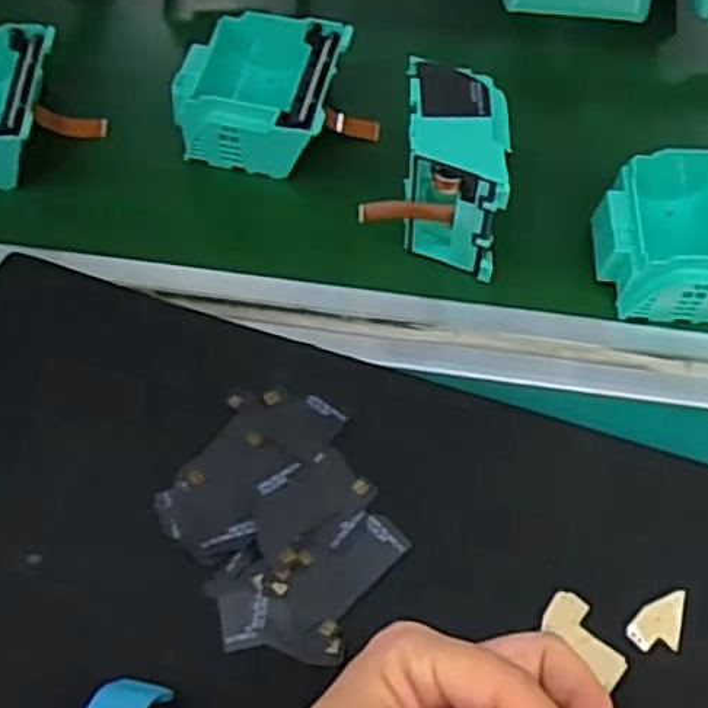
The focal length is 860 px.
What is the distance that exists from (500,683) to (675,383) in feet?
0.59

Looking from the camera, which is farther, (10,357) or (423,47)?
(423,47)

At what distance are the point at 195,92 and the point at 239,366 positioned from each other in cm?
14.8

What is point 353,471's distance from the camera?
344 mm

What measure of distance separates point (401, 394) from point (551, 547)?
3.36 inches

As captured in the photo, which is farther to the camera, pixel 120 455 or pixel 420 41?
pixel 420 41

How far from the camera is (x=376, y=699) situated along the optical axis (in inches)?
9.63

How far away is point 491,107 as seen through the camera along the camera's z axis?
1.173ft

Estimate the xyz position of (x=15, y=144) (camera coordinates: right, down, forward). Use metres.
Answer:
(-0.156, -0.097, 0.404)

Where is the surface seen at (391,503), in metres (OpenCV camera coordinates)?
(0.015, 0.059, 0.340)

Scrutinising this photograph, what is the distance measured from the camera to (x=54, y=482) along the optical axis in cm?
37.2

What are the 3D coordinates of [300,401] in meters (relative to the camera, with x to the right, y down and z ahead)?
(-0.022, 0.020, 0.360)

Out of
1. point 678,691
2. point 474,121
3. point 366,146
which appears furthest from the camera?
point 366,146

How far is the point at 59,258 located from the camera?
1.305 ft

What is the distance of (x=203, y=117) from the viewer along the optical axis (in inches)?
16.07

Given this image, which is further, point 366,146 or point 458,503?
point 366,146

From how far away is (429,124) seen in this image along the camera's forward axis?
0.35 meters

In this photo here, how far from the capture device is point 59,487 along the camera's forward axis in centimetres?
37.1

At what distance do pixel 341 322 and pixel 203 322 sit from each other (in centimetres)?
6.0

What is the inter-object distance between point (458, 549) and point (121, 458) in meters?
0.14

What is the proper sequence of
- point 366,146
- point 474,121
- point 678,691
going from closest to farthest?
point 678,691 < point 474,121 < point 366,146

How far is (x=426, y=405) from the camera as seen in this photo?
1.174 ft
